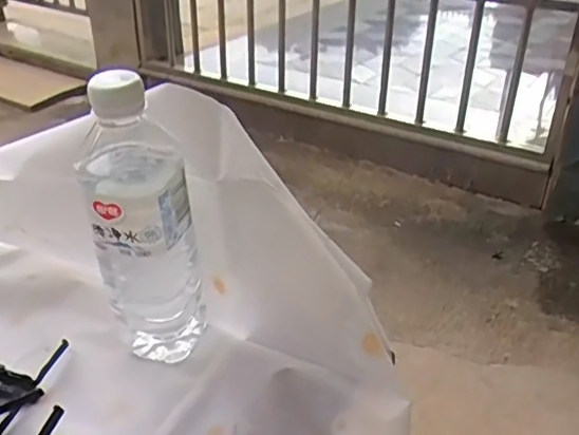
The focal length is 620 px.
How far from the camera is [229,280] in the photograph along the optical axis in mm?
452

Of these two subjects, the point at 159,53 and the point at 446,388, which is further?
the point at 159,53

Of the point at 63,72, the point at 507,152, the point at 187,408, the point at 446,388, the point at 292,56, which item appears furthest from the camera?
the point at 63,72

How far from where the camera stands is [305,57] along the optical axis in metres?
1.980

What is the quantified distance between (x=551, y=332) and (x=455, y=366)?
0.235 metres

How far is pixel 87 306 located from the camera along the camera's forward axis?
1.642 ft

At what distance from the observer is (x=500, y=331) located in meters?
1.249

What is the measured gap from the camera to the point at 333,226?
1568 millimetres

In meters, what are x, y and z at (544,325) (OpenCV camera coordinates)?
(0.519, 0.220, 1.253)

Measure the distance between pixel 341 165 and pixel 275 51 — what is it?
437mm

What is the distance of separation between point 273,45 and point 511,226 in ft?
3.078

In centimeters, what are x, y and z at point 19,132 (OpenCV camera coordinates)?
(-87.9, -27.7, 200.8)

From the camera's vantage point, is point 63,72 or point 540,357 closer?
point 540,357

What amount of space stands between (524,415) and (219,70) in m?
1.494

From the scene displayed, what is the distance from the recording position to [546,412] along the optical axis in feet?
3.465

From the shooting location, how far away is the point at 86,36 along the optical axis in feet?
8.920

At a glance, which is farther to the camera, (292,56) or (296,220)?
(292,56)

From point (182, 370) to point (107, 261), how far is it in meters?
0.099

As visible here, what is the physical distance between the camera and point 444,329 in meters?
1.248

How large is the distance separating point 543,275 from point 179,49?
155.2 cm

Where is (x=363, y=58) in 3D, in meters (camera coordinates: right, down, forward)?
(0.285, -0.608, 2.359)

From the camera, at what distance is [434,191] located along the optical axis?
1.689 metres

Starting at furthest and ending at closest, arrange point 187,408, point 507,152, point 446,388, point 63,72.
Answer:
point 63,72 → point 507,152 → point 446,388 → point 187,408
